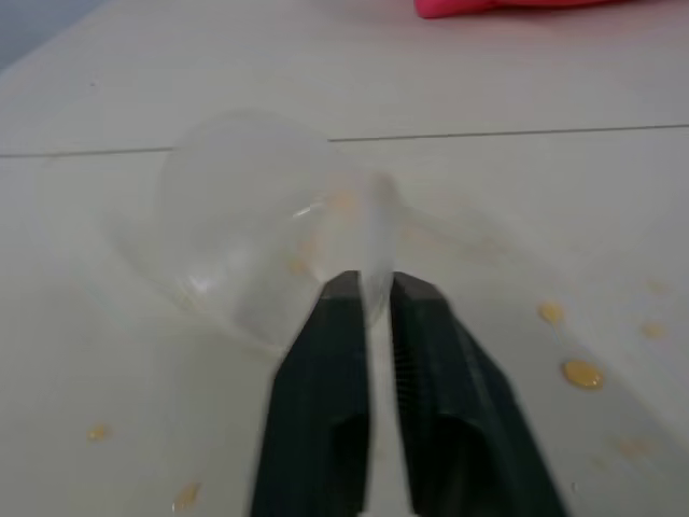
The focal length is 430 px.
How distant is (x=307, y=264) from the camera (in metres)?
0.176

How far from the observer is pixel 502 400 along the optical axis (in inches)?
2.54

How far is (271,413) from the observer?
0.063 m

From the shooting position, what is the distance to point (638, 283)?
0.168 meters

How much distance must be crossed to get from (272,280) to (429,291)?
103 mm

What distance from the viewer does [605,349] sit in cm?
15.0

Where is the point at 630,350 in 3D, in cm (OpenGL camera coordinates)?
(10.2, -3.3, -14.8)

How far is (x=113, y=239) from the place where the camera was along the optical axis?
21.1 centimetres

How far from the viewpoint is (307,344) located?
0.071 m

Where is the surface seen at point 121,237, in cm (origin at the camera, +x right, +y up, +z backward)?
(-11.1, 1.1, -21.1)

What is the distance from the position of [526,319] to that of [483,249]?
1.44 inches

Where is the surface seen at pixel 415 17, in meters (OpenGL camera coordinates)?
(0.064, 0.215, -0.372)

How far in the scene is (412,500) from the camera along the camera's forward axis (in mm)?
73

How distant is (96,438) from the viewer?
143mm

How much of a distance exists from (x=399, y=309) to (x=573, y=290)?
0.119 m

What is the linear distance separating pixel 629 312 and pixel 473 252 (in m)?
0.063
